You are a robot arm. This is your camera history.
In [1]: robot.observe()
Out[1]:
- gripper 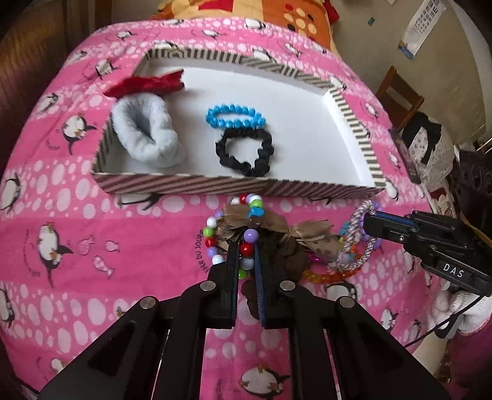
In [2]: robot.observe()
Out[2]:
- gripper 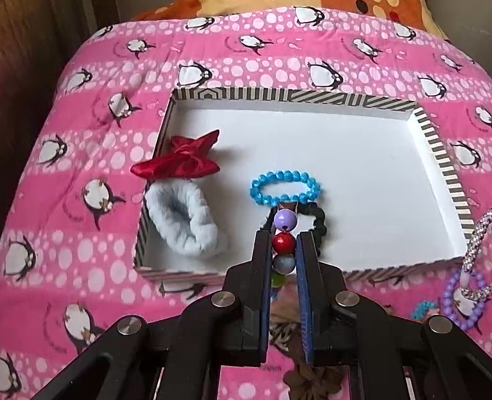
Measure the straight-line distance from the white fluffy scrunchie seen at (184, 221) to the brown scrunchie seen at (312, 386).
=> 17.5 centimetres
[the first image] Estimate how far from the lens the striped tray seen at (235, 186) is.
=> 16.3 centimetres
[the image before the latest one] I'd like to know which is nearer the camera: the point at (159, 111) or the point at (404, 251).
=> the point at (159, 111)
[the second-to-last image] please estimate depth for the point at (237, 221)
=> 13.2 centimetres
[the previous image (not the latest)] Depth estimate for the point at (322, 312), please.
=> 6.5 centimetres
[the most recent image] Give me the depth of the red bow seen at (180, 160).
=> 27.0 centimetres
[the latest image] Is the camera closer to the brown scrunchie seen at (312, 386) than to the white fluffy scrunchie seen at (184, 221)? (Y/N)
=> Y
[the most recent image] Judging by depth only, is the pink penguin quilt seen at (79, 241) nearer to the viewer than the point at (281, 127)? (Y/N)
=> Y
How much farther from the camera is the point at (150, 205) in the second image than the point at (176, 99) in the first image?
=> 4.7 centimetres
